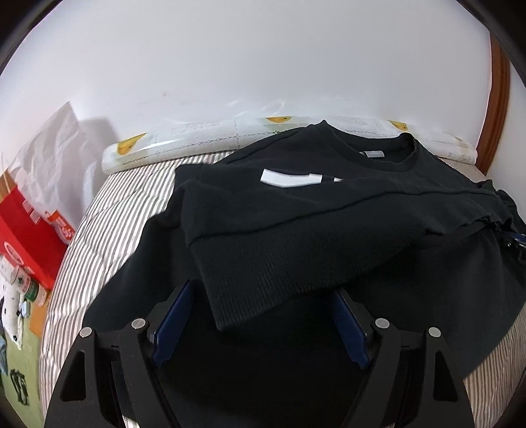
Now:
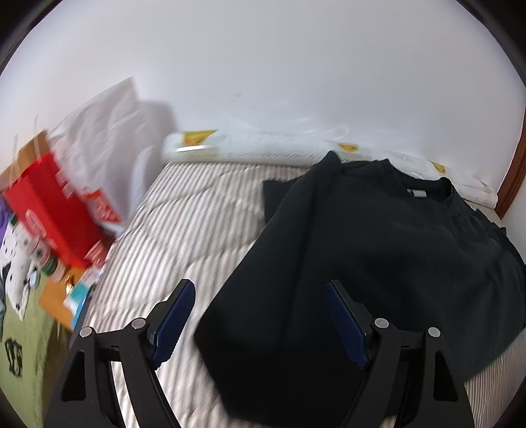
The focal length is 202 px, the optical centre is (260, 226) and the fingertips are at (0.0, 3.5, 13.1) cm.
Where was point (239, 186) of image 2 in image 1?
[167, 182]
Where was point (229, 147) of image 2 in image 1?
[156, 146]
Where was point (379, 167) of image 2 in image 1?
[316, 130]
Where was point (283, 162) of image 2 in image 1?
[210, 149]
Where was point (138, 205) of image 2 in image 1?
[81, 219]
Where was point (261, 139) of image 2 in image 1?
[185, 131]
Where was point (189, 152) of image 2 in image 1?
[122, 160]
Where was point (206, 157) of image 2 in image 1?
[138, 161]
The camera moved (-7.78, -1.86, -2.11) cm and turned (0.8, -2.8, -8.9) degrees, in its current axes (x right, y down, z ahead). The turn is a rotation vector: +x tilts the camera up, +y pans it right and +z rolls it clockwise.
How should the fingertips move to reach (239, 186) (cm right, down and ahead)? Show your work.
In image 1: (167, 182)
Lens distortion: too large to triangulate
Depth by eye ~ 27.2 cm
Right of the camera = (x - centre x) * depth / focal length = (239 - 260) * 27.2 / 202 = -2.8 cm
Down from the camera = (y - centre y) * depth / focal length = (186 - 226) * 27.2 / 202 = -5.4 cm
From the fingertips = (right, down, depth) - fingertips = (-2.8, -5.4, 27.2) - (0.0, 3.5, 13.1) = (-2.8, -8.9, 14.1) cm
Between the fingers? no
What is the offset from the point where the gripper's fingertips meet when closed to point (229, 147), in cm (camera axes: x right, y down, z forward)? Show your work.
In image 1: (156, 146)
Lens distortion: too large to triangulate
Depth by eye ~ 28.7 cm
Right of the camera ~ -4.6 cm
Down from the camera ~ -12.0 cm
From the fingertips = (right, down, depth) - fingertips = (-4.6, -12.0, 28.7) - (0.0, 3.5, 13.1) = (-4.6, -15.5, 15.6) cm
Between the fingers? no
